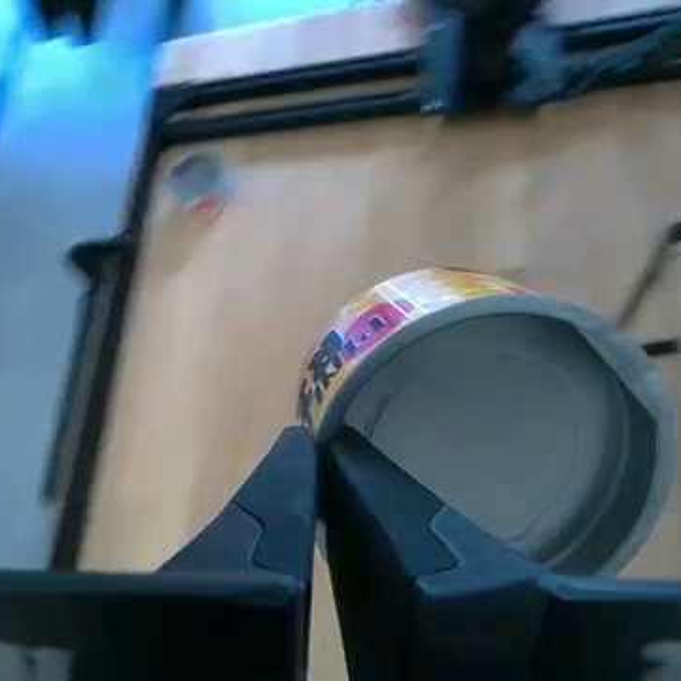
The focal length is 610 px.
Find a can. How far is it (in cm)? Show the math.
Location: (494, 386)
Edges: (341, 312), (667, 493)
Apparent size = sqrt((667 - 341)**2 + (493 - 312)**2) = 373 px
Real size ~ 6.9 cm
Distance = focal length * real size / apparent size = 610 * 6.9 / 373 = 11.3 cm
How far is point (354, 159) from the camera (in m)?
0.63
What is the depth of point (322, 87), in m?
0.67
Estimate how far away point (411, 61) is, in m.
0.64
